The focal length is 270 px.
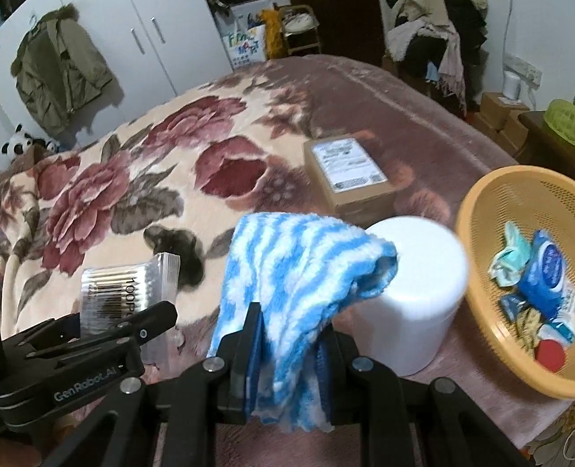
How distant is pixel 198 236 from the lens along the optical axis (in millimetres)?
457

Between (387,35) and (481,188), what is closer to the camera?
(481,188)

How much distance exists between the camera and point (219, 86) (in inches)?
39.20

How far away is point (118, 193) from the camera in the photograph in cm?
68.0

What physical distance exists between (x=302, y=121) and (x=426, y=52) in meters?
1.155

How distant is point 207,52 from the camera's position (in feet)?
4.502

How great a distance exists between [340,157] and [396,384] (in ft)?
1.238

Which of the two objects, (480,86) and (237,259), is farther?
(480,86)

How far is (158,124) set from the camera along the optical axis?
938mm

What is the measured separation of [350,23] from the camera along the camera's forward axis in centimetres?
178.6

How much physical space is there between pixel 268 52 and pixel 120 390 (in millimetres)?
1840

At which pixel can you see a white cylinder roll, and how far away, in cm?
[416,293], 16.7 cm

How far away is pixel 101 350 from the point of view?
0.306 ft

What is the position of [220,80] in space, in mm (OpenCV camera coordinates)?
(-295, -690, 1061)

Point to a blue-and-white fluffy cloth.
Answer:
(298,275)

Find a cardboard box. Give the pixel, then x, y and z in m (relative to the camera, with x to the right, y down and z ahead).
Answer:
(350,173), at (0.089, -0.084, 0.371)

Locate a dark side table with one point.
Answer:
(562,152)

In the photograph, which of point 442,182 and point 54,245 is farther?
point 54,245

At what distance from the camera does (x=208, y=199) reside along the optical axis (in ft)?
1.644

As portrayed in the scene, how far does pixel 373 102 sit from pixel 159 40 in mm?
1423

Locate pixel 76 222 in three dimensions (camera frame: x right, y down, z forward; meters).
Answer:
(-0.680, -0.046, 0.691)

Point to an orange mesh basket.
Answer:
(484, 249)
